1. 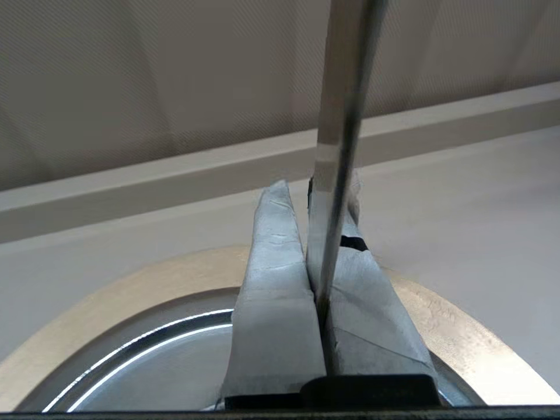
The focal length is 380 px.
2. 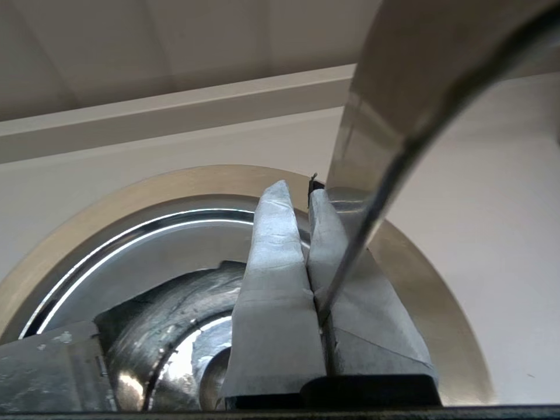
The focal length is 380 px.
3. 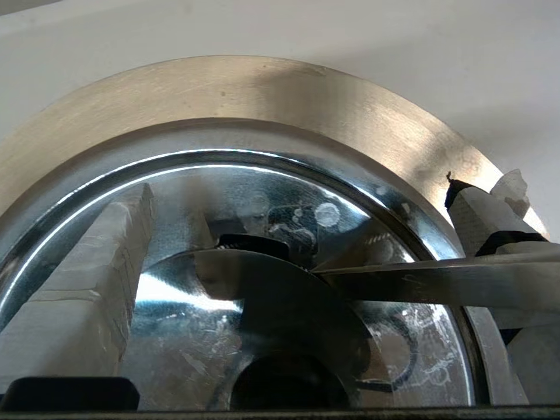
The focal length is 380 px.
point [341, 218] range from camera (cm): 14.9
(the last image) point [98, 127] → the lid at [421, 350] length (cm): 15.1
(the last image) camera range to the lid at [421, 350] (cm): 11.6
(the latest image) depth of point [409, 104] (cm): 15.2
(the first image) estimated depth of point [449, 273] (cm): 21.6
